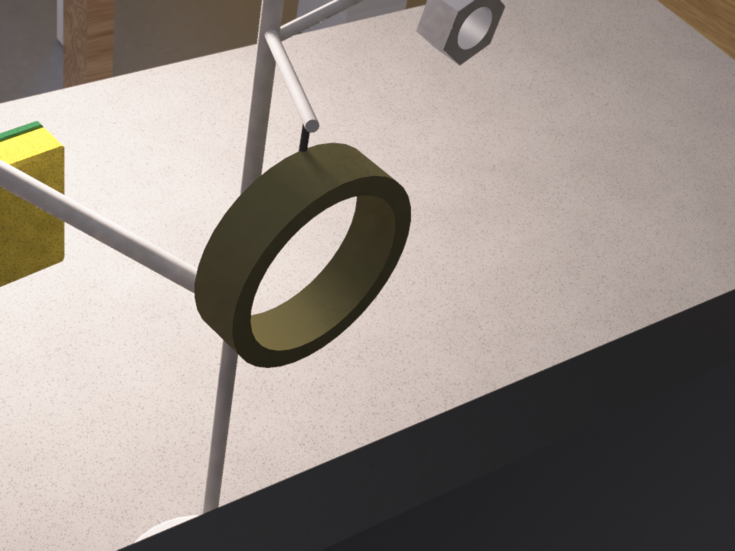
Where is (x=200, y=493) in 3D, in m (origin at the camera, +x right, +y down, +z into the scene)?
(-0.115, 0.150, 0.925)

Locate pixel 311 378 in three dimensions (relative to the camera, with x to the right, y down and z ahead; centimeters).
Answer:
(-4.3, 7.8, 101.9)

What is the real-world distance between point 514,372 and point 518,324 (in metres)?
0.055

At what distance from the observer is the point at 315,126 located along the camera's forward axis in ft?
1.639

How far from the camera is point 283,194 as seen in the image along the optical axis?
1.645 ft

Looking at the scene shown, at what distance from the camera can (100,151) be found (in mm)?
1176

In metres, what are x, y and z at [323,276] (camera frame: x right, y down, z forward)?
(-0.019, 0.001, 0.580)

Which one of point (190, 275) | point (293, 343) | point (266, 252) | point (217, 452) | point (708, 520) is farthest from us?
point (217, 452)

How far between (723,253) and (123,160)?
541mm

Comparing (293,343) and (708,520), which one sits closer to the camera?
(708,520)

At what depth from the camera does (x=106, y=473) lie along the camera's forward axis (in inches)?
36.43

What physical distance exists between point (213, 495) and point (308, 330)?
25.8cm

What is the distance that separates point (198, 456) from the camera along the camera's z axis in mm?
948

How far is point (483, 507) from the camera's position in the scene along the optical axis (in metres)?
0.323

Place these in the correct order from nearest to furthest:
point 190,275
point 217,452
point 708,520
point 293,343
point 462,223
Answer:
point 708,520 → point 293,343 → point 190,275 → point 217,452 → point 462,223

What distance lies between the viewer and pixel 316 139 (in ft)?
4.057

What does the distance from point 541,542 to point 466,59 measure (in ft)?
1.262

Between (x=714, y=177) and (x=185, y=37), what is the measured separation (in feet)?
4.950

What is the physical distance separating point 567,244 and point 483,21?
20.12 inches

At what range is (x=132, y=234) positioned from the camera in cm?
68.5

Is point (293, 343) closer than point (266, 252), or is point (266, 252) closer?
point (266, 252)

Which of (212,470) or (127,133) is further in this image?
(127,133)

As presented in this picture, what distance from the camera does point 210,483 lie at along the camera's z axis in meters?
0.784
